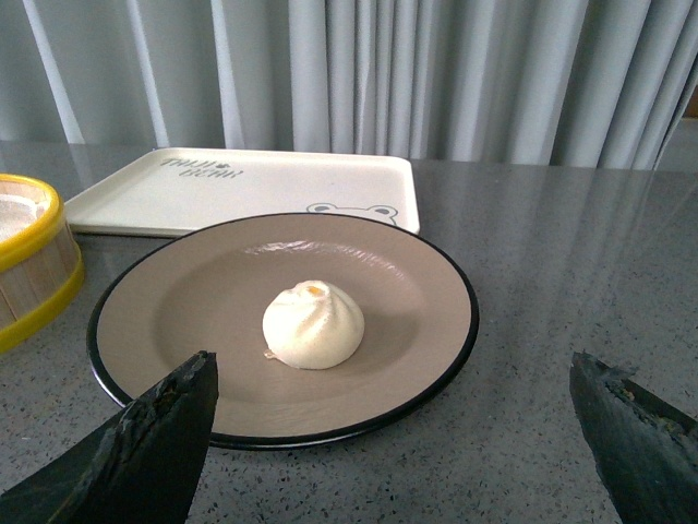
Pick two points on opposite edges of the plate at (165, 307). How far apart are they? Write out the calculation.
Actual size: about 20.8 cm
Opposite edges: (87, 345), (478, 315)
Size in pixels = sqrt((478 - 87)^2 + (345 - 315)^2) = 392 px
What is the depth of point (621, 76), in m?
0.592
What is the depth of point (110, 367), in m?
0.207
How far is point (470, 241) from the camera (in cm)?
44.0
